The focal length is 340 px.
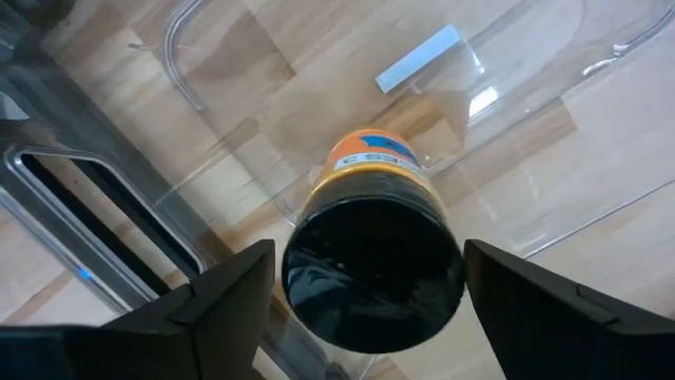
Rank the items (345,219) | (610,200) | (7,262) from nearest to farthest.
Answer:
(345,219) < (610,200) < (7,262)

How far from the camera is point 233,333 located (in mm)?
76

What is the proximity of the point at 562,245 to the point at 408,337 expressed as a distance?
15.0cm

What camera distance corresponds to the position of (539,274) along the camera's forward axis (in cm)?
7.9

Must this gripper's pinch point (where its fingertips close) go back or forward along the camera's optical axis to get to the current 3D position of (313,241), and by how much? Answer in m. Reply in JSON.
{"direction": "back", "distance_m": 0.019}

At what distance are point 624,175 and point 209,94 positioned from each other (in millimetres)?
227

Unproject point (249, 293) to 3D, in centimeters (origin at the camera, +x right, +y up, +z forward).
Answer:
(-2.3, -2.5, 8.4)

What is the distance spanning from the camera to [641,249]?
194 millimetres

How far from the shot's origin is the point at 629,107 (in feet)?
0.55

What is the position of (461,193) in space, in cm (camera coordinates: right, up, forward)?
(6.8, 0.0, 19.1)

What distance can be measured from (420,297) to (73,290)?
25.3 cm

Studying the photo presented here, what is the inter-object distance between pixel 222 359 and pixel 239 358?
0.01 meters

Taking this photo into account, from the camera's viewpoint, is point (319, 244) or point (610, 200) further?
point (610, 200)

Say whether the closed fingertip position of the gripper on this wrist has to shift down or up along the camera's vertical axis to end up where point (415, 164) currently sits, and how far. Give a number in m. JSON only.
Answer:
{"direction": "up", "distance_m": 0.030}

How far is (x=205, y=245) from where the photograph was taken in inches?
8.27

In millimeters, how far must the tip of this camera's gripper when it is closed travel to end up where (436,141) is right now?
95

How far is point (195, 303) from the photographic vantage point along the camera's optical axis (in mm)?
65

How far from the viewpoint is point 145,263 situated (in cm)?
22.1

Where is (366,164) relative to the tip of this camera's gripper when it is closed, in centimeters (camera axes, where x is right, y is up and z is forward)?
(-0.1, 2.9, 0.5)

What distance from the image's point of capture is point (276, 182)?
198 millimetres

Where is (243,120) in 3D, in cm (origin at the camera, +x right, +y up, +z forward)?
(-5.3, 4.0, 18.7)

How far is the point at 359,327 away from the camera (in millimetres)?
95

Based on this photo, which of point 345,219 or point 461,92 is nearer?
point 345,219

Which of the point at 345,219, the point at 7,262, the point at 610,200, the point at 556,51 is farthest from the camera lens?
the point at 7,262

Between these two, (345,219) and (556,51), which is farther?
(556,51)

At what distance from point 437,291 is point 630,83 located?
158mm

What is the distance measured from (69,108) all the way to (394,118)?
17.6 cm
